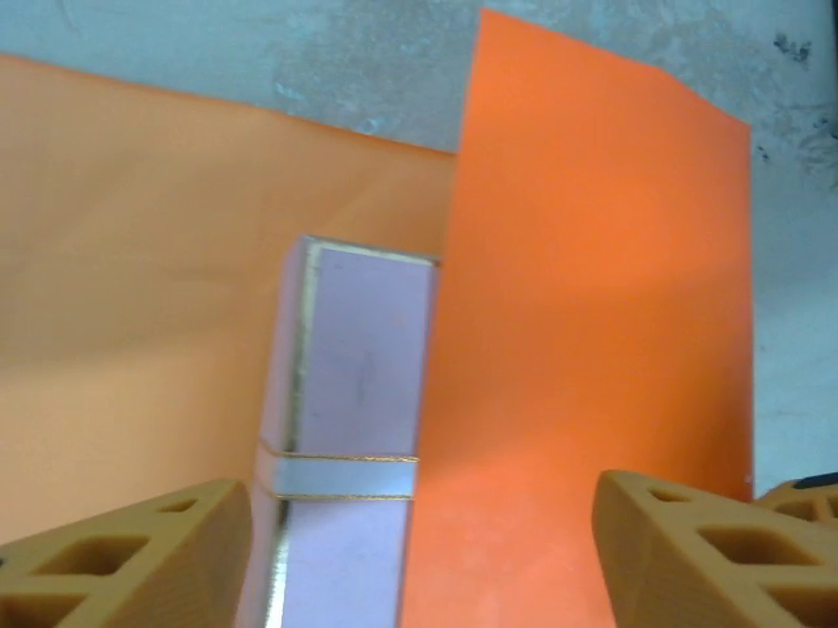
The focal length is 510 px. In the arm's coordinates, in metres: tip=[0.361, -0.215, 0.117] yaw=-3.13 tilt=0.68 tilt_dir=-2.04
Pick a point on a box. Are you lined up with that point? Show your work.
Box: pixel (355, 380)
Going straight down, the gripper lands at: (371, 469)
Offset right in the image ≈ -0.005 m
Offset up in the image ≈ 0.021 m
Image right, in the arm's axes = (cos(yaw), sin(yaw)) = (cos(-3.13), sin(-3.13)) = (-1.000, -0.012)
Image up, in the arm's axes = (-sin(yaw), cos(yaw)) = (0.012, -1.000)
Move = offset right · image right + offset up · image up = -0.005 · (-1.000, -0.012) + 0.021 · (0.012, -1.000) = (0.005, -0.021) m
New position = tip + move = (0.361, -0.215) + (0.005, -0.021) = (0.366, -0.236) m
Length of the move = √(0.005² + (-0.021)²) = 0.022 m
Lined up (within 0.02 m)? 0.022 ≥ 0.02, so no
